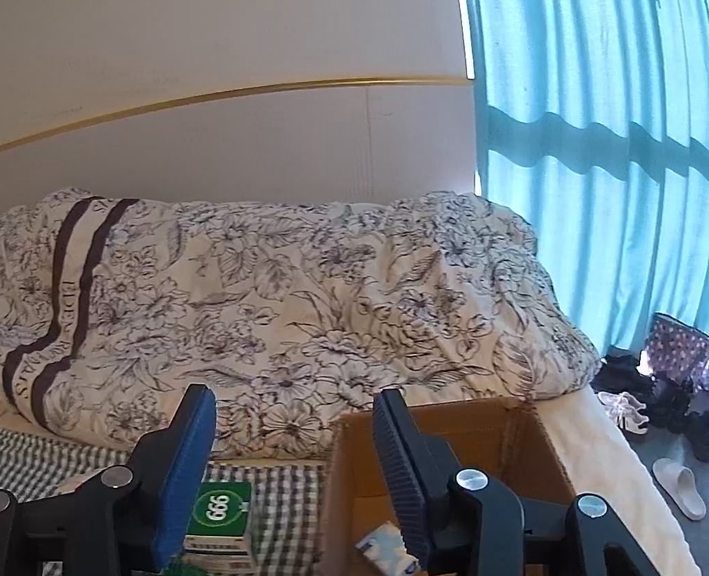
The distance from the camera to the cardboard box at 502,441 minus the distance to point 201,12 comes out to -0.606 metres.
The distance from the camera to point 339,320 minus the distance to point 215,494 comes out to 0.305 metres.
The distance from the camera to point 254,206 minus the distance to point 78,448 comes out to 0.380 metres.
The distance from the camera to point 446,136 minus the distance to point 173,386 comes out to 0.593 metres.
